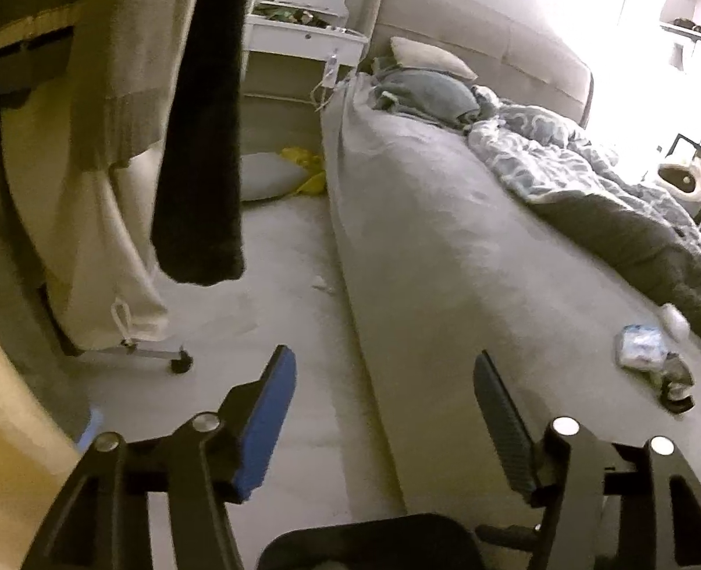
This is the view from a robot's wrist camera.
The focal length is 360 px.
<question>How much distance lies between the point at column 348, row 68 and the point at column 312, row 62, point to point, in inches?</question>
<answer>About 6.4 in</answer>
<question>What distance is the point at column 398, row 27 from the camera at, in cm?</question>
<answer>About 130.6 cm</answer>
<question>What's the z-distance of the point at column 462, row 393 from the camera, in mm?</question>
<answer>About 395 mm</answer>
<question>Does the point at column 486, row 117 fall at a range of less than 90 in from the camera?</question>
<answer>Yep</answer>
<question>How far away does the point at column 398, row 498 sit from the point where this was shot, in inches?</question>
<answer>About 22.1 in</answer>
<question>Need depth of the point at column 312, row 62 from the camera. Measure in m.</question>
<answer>About 1.346 m</answer>
